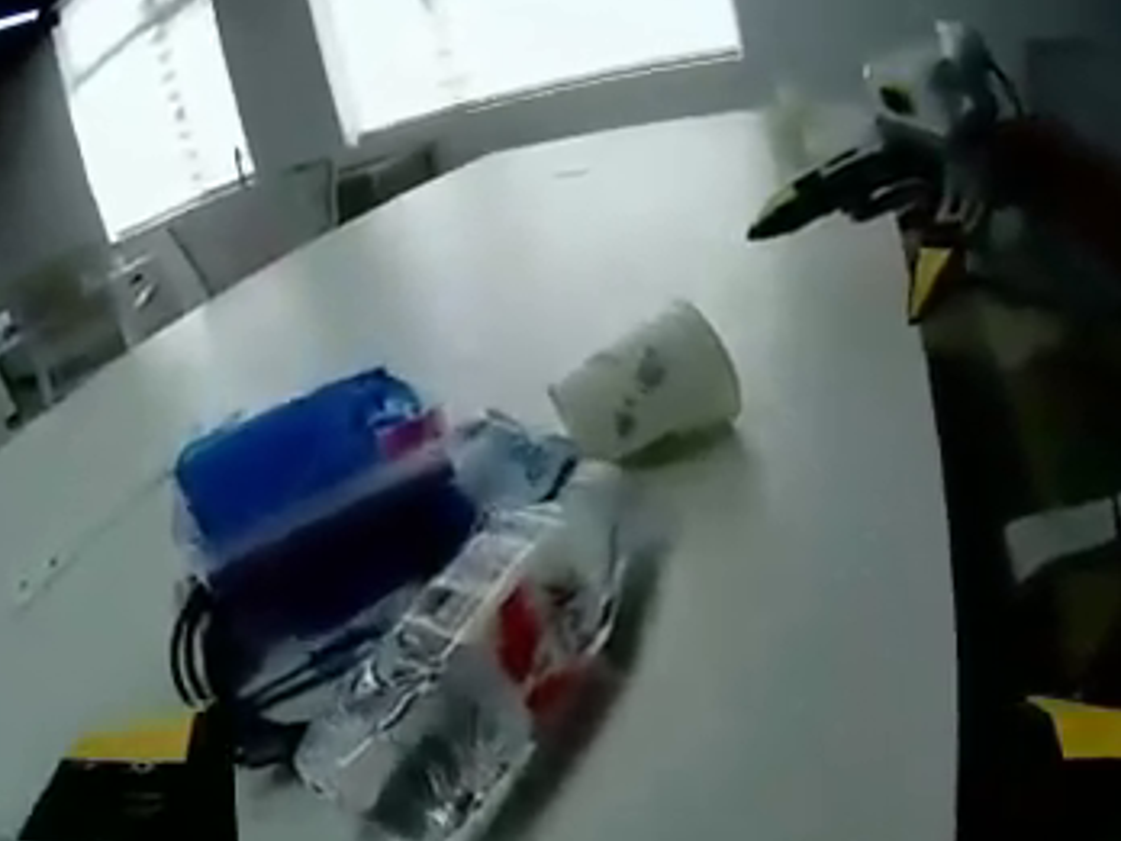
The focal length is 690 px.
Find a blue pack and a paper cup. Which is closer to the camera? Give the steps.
Blue pack: pixel (288, 475), depth ≈ 28.7 cm
Paper cup: pixel (652, 381), depth ≈ 33.7 cm
Comparison: 28.7 < 33.7
Closer: blue pack
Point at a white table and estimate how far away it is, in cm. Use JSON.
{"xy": [745, 642], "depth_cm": 24.4}
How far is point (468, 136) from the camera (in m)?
2.565
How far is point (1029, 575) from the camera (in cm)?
44.4
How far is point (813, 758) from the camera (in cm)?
19.4
